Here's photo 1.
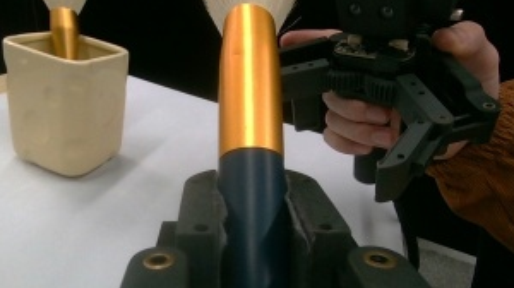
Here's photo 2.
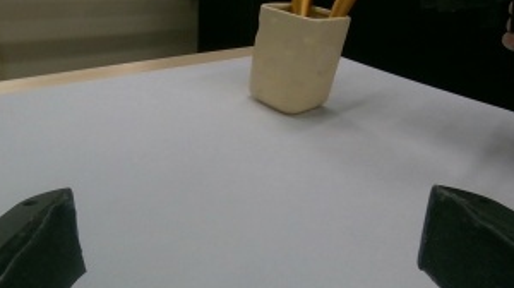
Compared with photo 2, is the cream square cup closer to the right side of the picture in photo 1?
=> No
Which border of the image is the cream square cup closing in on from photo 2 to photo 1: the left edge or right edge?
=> Left edge
